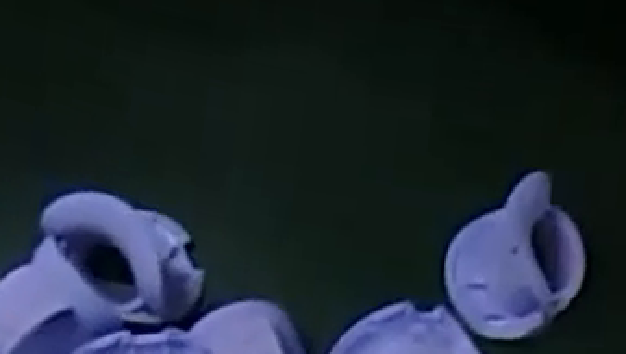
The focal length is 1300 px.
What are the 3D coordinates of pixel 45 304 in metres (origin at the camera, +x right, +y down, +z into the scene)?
(-0.061, 0.030, 0.304)

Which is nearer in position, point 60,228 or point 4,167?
point 60,228

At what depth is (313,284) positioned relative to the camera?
1.625 feet

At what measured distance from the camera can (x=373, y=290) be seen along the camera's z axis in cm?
49.6

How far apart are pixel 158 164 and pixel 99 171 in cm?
2.2

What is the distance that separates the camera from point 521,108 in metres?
0.51

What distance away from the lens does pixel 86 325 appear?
30.8cm

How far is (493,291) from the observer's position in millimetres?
328

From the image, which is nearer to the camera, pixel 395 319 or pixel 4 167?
pixel 395 319

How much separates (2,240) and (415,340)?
0.20 meters

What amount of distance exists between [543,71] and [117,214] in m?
0.24

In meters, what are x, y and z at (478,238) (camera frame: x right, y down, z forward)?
(0.043, 0.016, 0.333)

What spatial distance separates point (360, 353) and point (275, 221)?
0.650ft

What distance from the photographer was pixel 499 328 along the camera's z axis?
0.32 metres

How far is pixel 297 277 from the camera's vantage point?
0.50 m

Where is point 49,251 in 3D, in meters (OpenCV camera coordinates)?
(-0.062, 0.018, 0.311)

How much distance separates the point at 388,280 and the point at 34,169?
0.14m

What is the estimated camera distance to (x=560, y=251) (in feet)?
1.05

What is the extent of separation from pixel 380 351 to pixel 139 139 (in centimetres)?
21.2

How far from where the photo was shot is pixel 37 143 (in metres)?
0.47
